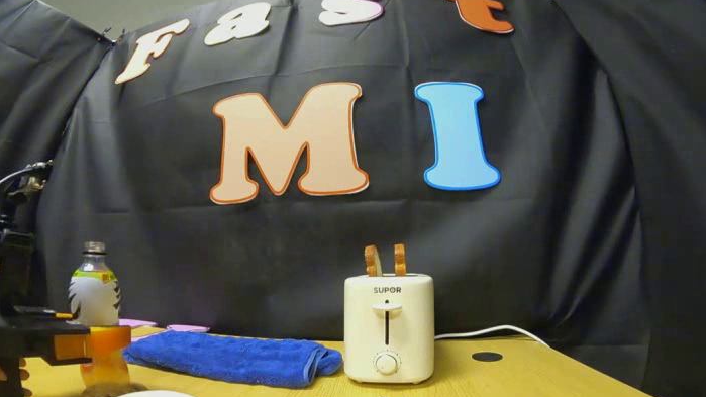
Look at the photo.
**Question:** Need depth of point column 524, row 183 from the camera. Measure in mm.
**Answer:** About 685mm.

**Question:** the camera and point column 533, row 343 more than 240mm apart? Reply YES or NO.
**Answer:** YES.

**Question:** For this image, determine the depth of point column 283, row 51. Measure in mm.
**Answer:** About 893mm.

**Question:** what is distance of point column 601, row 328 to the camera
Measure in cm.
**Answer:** About 53.7cm.

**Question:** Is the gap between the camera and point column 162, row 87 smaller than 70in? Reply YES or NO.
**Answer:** YES.

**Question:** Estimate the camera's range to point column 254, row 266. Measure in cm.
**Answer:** About 75.8cm.

